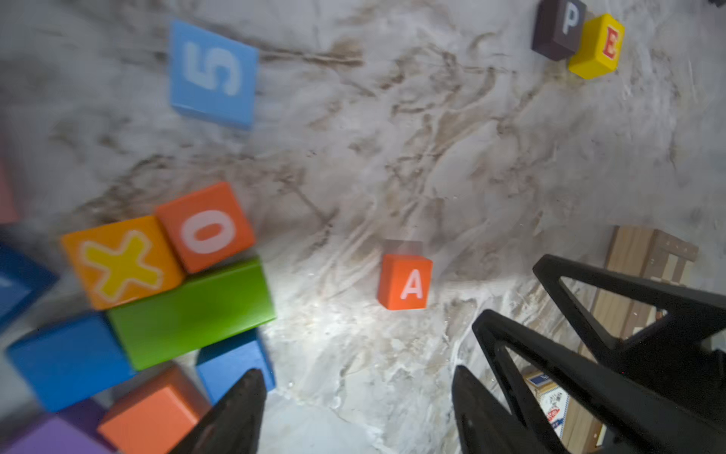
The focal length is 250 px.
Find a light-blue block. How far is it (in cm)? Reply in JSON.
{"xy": [213, 68], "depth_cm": 10.0}
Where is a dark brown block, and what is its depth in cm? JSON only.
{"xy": [560, 14], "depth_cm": 16.9}
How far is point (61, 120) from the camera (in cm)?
9.6
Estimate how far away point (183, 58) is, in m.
0.096
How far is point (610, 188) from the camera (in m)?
0.254
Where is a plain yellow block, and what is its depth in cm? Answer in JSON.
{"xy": [596, 59], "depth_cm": 18.5}
